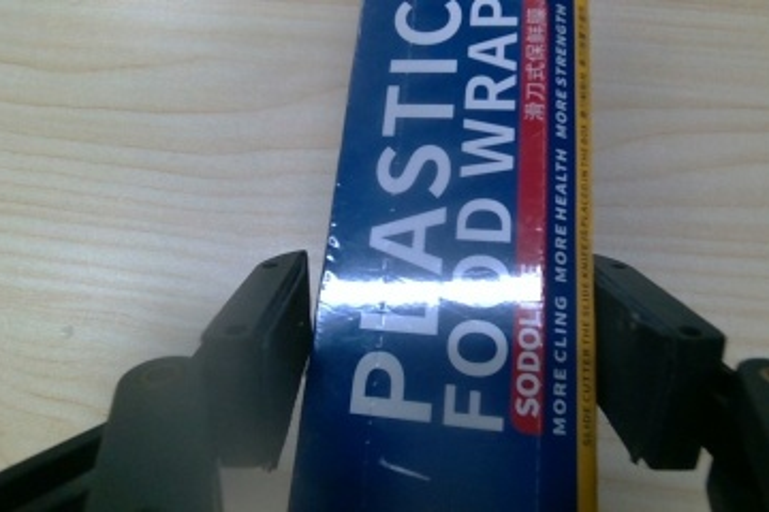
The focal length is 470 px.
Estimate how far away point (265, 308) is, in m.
0.075
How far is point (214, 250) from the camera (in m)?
0.140
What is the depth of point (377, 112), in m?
0.093
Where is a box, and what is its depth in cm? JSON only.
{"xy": [449, 421], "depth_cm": 7.6}
